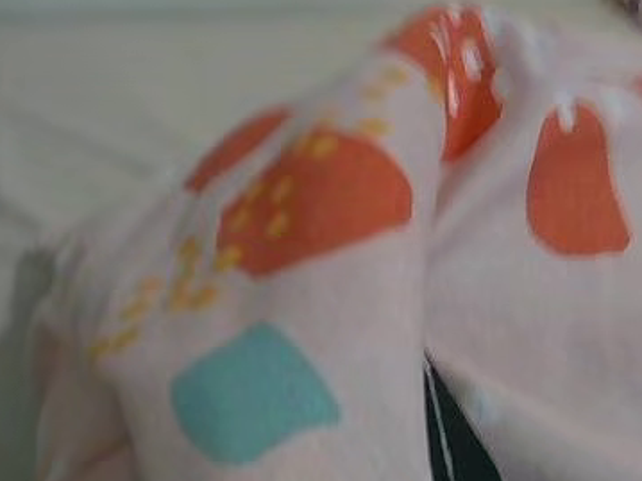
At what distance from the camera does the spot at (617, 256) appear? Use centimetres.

11.8 centimeters

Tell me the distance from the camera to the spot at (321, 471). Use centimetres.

6.9 centimeters

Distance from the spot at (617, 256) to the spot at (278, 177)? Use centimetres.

5.7 centimeters

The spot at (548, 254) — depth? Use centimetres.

11.6 centimeters

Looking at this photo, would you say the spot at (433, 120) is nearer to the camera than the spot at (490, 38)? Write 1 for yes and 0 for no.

1

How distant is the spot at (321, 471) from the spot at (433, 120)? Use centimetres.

6.4 centimeters

